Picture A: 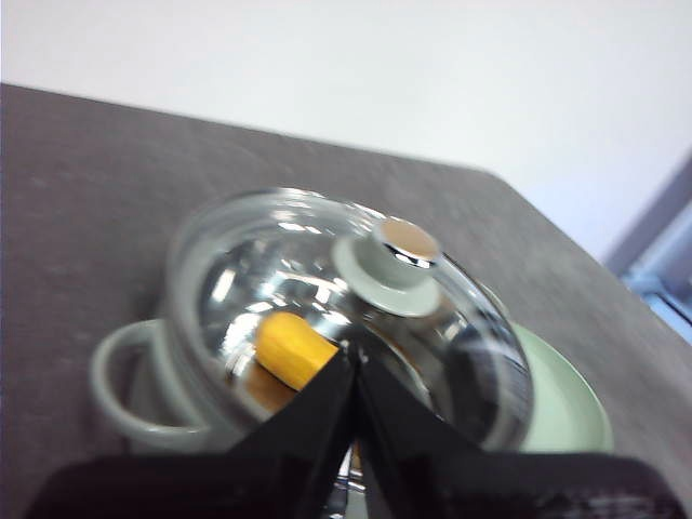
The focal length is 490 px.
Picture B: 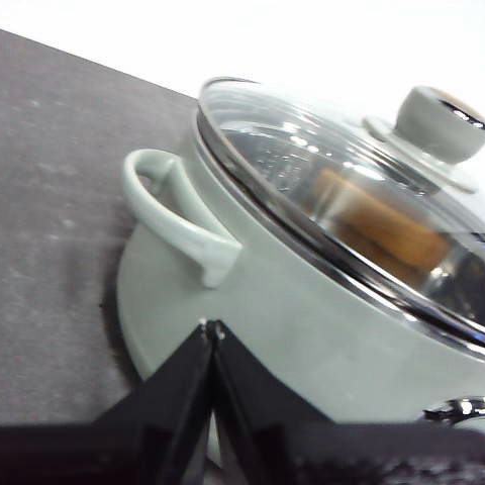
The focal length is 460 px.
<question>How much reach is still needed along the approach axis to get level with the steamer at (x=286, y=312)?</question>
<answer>About 4.4 centimeters</answer>
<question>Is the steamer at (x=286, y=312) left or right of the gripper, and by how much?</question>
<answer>2.9 centimeters right</answer>
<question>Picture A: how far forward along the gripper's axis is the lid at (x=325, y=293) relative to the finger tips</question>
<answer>About 23.9 centimeters</answer>
